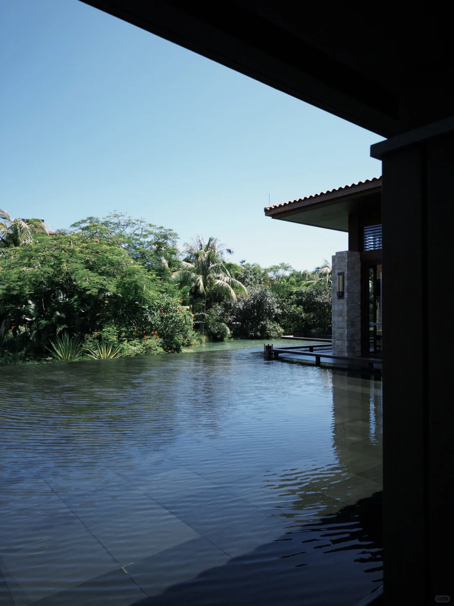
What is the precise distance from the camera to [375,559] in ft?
9.24

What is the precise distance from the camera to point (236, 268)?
2630cm

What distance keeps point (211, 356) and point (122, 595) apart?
1222 cm

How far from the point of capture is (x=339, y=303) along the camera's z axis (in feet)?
43.0

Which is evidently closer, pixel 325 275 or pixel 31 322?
pixel 31 322

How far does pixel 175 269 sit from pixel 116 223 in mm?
5006

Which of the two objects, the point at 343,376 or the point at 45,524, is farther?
the point at 343,376

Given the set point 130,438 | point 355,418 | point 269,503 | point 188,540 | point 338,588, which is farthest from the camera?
point 355,418

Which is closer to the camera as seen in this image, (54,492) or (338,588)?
(338,588)

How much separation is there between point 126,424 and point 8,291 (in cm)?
987

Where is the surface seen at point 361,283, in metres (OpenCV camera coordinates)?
(4.10, -0.61, 12.95)

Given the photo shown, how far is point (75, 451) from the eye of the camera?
4.94 meters

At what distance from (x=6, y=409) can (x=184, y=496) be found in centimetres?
454

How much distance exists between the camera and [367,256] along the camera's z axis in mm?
12703

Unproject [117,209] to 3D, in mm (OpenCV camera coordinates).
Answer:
(-6895, -5840, 26578)

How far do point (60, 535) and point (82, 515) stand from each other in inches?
12.3

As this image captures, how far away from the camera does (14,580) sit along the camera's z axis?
2.62m

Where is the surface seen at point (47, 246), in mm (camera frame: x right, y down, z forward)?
(-6201, -1941, 14656)

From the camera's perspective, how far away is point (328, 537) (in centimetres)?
310

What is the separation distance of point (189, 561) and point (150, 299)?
509 inches

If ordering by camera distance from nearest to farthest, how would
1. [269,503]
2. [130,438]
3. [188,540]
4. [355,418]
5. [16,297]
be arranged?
[188,540] < [269,503] < [130,438] < [355,418] < [16,297]

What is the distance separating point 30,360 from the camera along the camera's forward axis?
1378 cm

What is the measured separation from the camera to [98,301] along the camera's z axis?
587 inches
